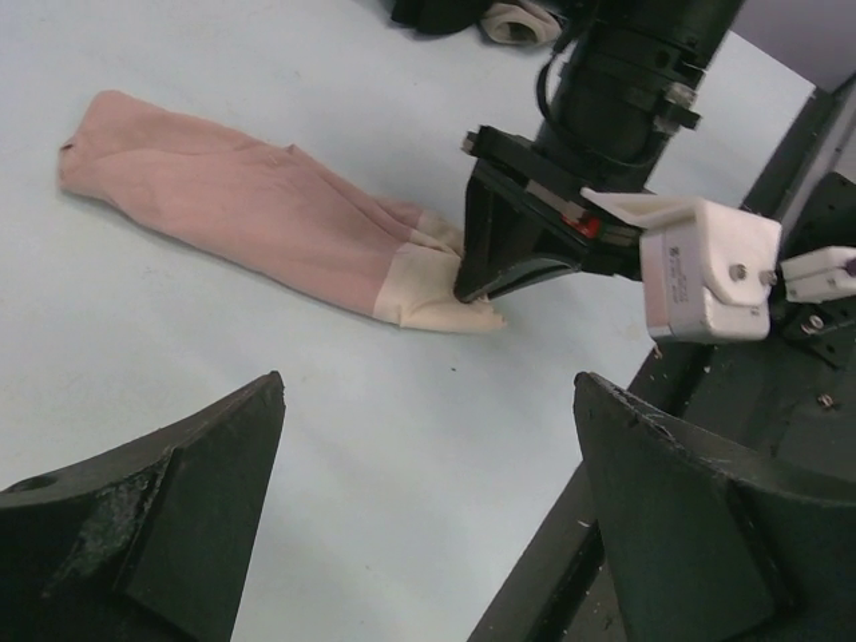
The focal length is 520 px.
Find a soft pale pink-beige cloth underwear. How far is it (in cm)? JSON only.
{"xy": [257, 203], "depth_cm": 32.4}
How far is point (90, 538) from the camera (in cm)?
6.6
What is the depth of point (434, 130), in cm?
39.0
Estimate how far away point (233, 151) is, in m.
0.340
